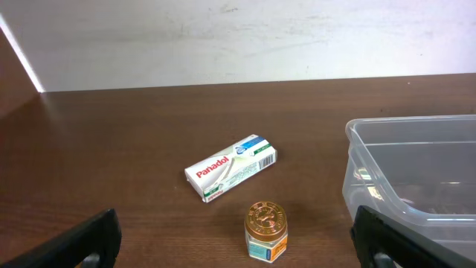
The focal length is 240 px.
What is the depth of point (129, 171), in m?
0.368
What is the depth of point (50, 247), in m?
0.064
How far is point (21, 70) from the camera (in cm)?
60.6
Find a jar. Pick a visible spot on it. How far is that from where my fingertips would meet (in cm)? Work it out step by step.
Where the fingertips would meet: pixel (236, 220), depth ≈ 9.5 cm
Jar: pixel (265, 219), depth ≈ 22.4 cm
Ahead = object depth − fingertip depth = 22.4 − 9.5 = 12.9 cm
Right of the fingertips ≈ 2.5 cm
Down from the fingertips ≈ 4.5 cm
Distance = √(ahead² + right² + down²) = √(12.9² + 2.5² + 4.5²) = 13.9 cm
